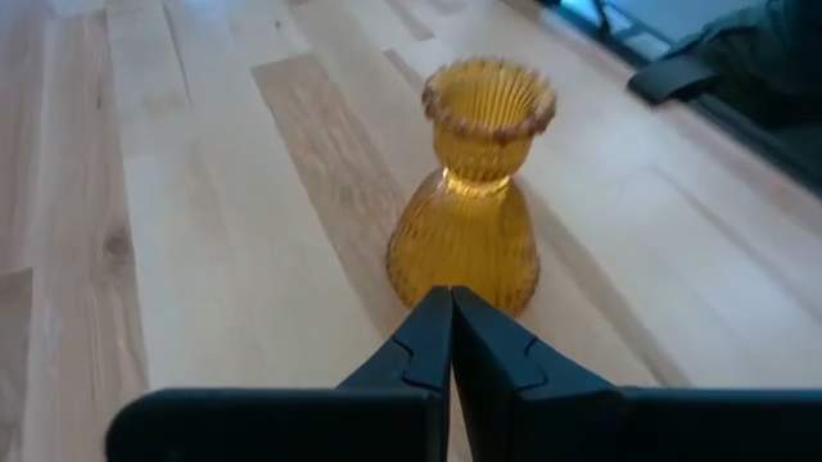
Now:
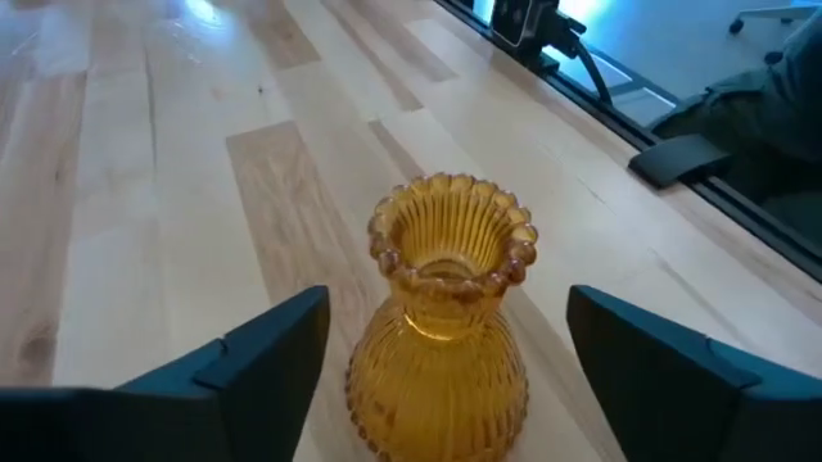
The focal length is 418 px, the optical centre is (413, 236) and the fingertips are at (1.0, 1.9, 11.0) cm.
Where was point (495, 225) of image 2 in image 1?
[521, 94]
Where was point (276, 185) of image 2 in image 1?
[305, 109]
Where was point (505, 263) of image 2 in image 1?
[531, 121]
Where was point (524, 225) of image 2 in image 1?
[545, 91]
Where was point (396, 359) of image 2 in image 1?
[438, 222]
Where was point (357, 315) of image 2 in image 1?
[390, 211]
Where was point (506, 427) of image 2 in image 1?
[523, 288]
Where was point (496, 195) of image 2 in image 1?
[522, 71]
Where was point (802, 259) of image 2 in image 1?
[790, 168]
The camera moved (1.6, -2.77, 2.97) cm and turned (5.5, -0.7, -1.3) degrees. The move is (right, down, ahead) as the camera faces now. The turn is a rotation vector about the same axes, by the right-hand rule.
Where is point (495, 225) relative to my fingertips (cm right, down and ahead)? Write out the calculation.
Match in image 1: (521, 94)
Lens distortion: small
Without the rotation = (521, 94) rotated by (-5.5, 0.7, 1.3) degrees = (526, 140)
Shift in y = 140 - 225 = -85 px
Pixels from centre = 140 - 236 = -96 px
Depth = (focal length * move down - pixels from centre * move ahead) / shift = (418 * (-2.77) - (-96) * 2.97) / (-85) = (-1157.86 - (-285.12)) / (-85) = -872.74 / (-85) = 10.3 cm
Right of the camera = (x - centre x) * depth / focal length = (495 - 413) * 10.3 / 418 = 2.0 cm
Down from the camera = (y - centre y) * depth / focal length = (225 - 236) * 10.3 / 418 = -0.3 cm
Offset = (right, down, depth) - fingertips = (2.0, -0.3, 10.3) - (1.0, 1.9, 11.0) = (1.0, -2.2, -0.7) cm
Would the fingertips close on that exact spot? no
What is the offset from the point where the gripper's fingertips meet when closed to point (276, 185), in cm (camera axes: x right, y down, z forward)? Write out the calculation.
Match in image 1: (305, 109)
Lens distortion: small
Without the rotation = (305, 109) rotated by (-5.5, 0.7, 1.3) degrees = (315, 150)
Shift in x = 315 - 276 = 39 px
Pixels from centre = 315 - 413 = -98 px
Depth = (focal length * move right - pixels from centre * move ahead) / shift = (418 * 1.6 - (-98) * 2.97) / 39 = (668.8 - (-291.06)) / 39 = 959.86 / 39 = 24.6 cm
Right of the camera = (x - centre x) * depth / focal length = (276 - 413) * 24.6 / 418 = -8.1 cm
Down from the camera = (y - centre y) * depth / focal length = (185 - 236) * 24.6 / 418 = -3.0 cm
Offset = (right, down, depth) - fingertips = (-8.1, -3.0, 24.6) - (1.0, 1.9, 11.0) = (-9.1, -4.9, 13.6) cm
Would the fingertips close on that exact spot? no
